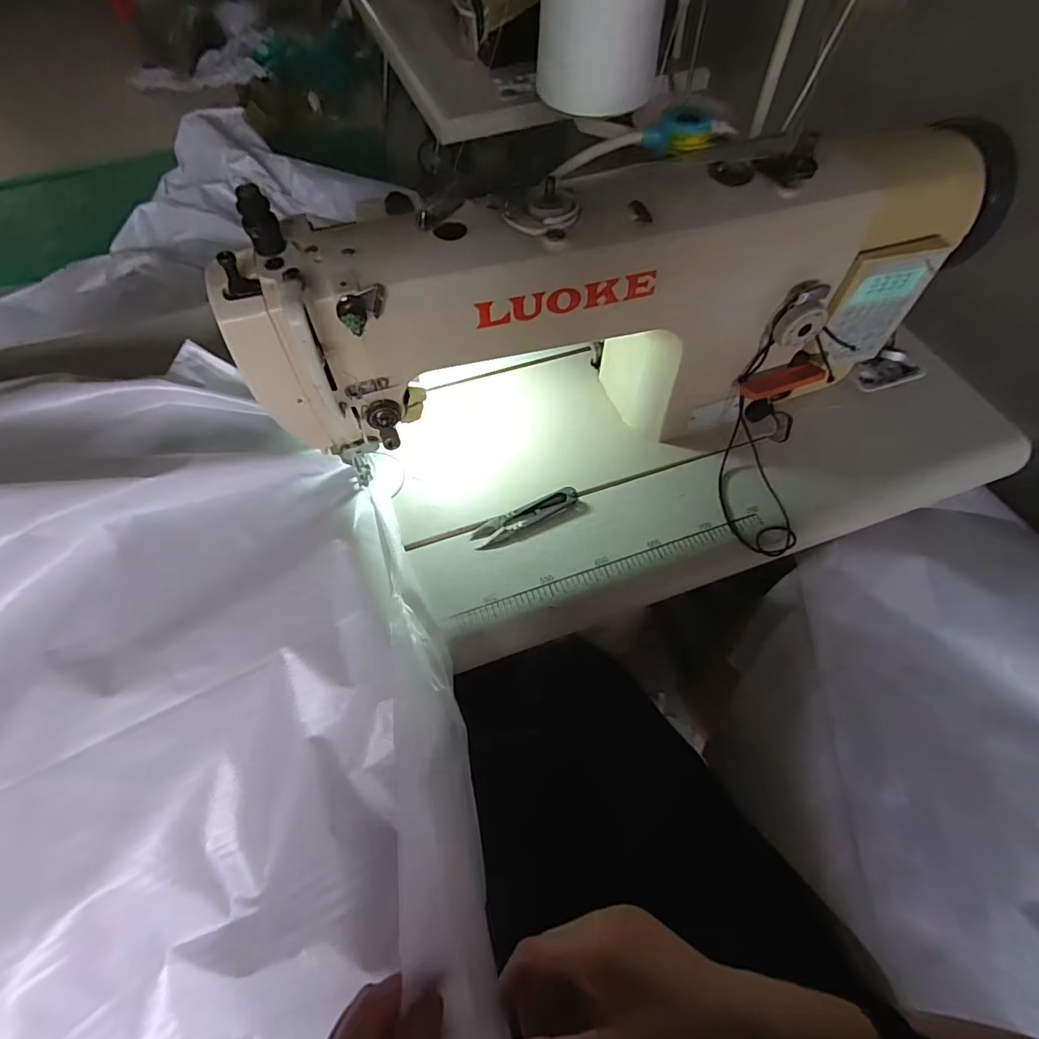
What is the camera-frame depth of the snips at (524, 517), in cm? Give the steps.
Edge pixels: (472, 541), (579, 495)
Physical size across the view ~ 10.5 cm
Apparent size = sqrt((579 - 472)**2 + (541 - 495)**2) = 116 px
Focal length ~ 530 px
Depth = focal length * physical size / apparent size = 530 * 10.5 / 116 = 48.0 cm
